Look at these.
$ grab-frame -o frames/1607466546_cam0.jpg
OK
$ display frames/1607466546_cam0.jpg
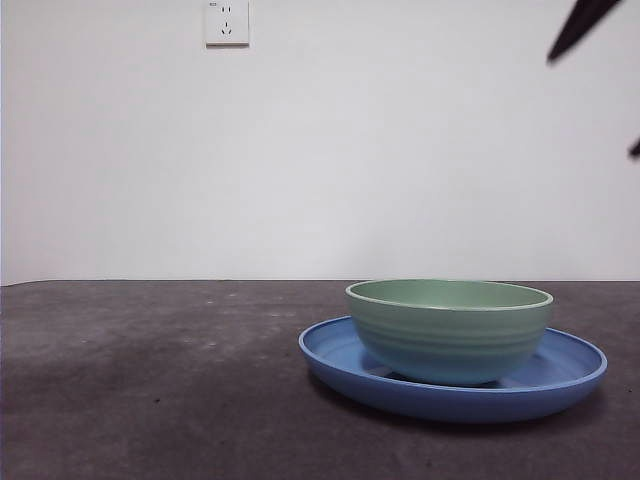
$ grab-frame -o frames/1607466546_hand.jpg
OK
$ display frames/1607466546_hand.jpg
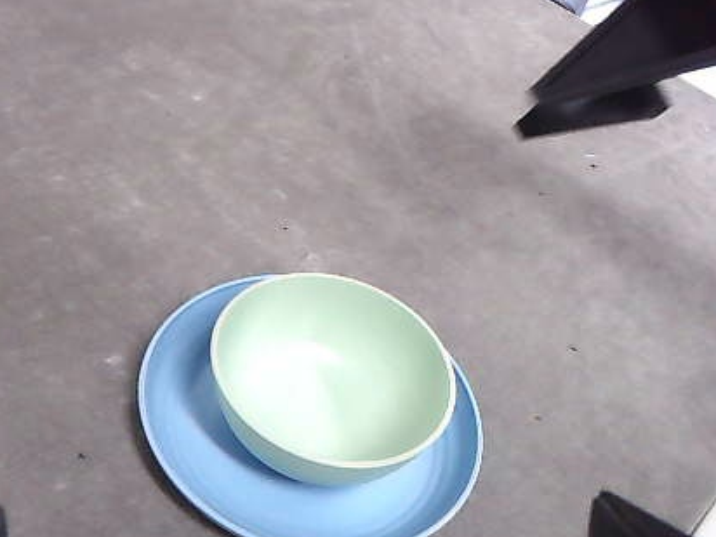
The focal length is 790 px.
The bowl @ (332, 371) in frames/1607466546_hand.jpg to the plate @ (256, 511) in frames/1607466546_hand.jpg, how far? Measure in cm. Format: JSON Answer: {"estimate_cm": 11.1}
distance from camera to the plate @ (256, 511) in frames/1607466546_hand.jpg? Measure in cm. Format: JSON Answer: {"estimate_cm": 40.2}
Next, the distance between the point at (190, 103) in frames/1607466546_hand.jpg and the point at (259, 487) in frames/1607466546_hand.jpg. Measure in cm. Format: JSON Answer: {"estimate_cm": 38.1}
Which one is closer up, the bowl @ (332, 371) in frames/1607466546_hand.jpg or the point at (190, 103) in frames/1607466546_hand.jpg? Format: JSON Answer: {"estimate": "bowl @ (332, 371) in frames/1607466546_hand.jpg"}
